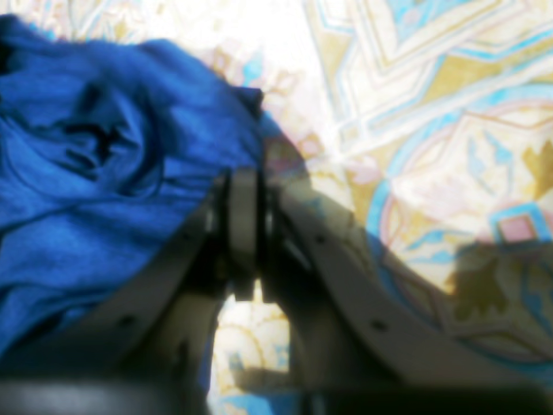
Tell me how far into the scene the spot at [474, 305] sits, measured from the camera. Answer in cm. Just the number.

11

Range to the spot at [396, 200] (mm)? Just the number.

120

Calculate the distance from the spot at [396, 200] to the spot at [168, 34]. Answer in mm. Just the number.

162

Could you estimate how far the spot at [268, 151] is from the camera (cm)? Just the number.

14

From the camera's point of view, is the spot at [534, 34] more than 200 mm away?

nope

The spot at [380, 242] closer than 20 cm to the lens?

yep

